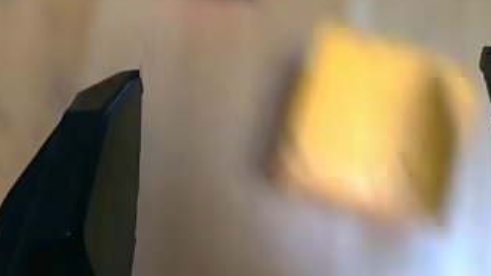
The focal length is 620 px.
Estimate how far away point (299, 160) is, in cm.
15.5
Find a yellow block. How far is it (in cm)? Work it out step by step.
Position in the image: (378, 107)
Endpoints: (293, 102), (455, 149)
Size in pixels = √((455 - 293)² + (149 - 102)²) = 169 px
Real size ≈ 4.2 cm
Depth = focal length · real size / size in pixels = 620 · 4.2 / 169 = 15.4 cm
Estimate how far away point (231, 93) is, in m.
0.20
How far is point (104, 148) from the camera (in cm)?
9.3
